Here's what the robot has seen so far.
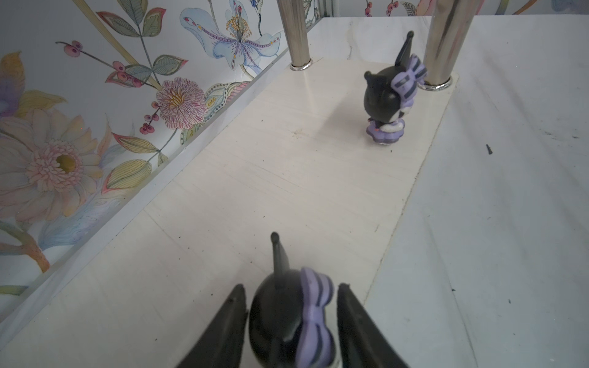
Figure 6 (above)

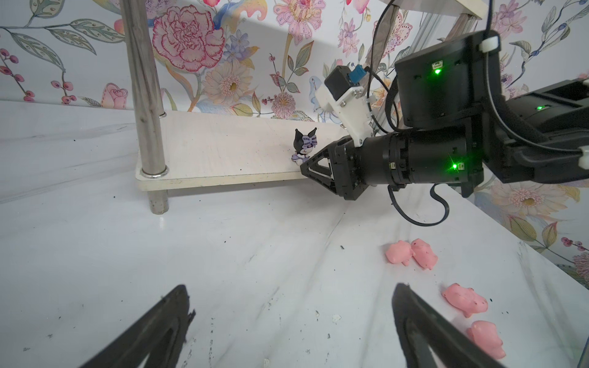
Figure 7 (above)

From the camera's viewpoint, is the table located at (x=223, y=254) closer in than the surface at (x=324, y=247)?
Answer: Yes.
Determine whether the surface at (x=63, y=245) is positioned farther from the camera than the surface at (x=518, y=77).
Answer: No.
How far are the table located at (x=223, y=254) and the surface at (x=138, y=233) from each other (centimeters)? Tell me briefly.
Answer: Straight line: 11.1 cm.
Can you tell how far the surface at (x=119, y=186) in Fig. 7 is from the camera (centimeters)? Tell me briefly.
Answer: 31.4 cm, roughly.
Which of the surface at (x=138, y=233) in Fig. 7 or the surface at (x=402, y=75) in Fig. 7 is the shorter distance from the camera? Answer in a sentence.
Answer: The surface at (x=402, y=75) in Fig. 7 is the nearer one.
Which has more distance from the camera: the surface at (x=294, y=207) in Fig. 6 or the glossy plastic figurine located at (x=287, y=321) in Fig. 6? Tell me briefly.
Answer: Probably the surface at (x=294, y=207) in Fig. 6.
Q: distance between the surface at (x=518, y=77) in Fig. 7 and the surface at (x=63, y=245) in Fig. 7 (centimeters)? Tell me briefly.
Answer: Best guess: 99.6 cm.
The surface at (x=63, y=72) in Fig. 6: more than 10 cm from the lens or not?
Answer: Yes.
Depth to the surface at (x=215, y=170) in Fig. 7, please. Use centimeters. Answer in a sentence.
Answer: It's about 29.9 cm away.
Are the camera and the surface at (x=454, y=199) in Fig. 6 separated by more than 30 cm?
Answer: No.
